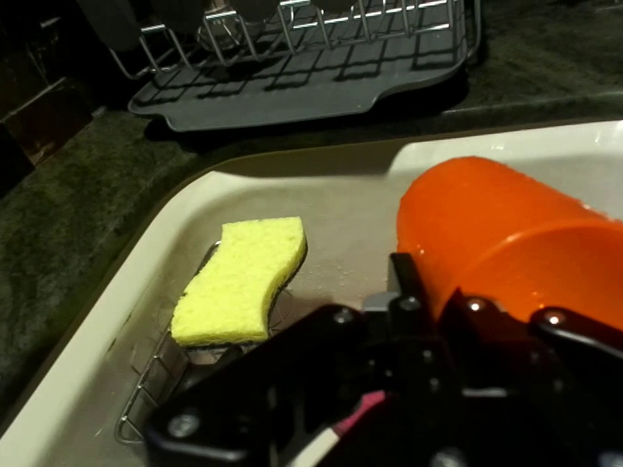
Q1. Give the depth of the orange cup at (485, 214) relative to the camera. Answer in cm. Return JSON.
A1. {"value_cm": 14.8}

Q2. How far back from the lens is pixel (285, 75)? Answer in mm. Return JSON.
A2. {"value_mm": 441}

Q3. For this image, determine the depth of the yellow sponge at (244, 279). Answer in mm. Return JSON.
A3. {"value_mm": 344}

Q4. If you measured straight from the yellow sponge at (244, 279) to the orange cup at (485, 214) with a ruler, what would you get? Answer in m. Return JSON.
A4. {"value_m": 0.225}

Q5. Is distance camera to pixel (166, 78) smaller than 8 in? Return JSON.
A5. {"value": false}

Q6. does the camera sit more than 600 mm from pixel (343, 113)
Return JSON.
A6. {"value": false}

